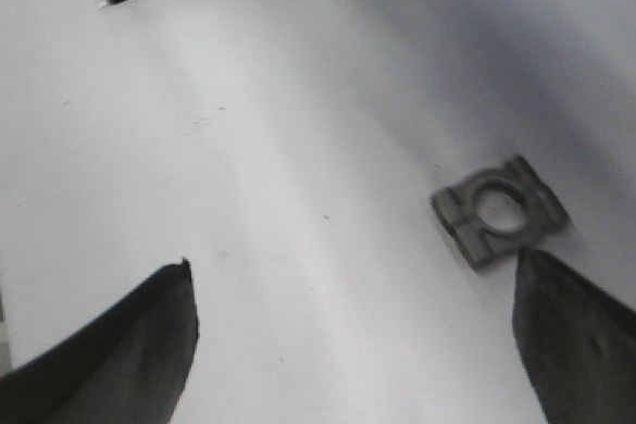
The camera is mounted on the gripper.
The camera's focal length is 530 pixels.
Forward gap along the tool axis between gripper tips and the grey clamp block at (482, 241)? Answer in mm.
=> 121
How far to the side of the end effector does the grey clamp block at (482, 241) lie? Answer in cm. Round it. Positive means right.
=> +6
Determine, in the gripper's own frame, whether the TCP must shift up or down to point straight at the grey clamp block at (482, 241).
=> down
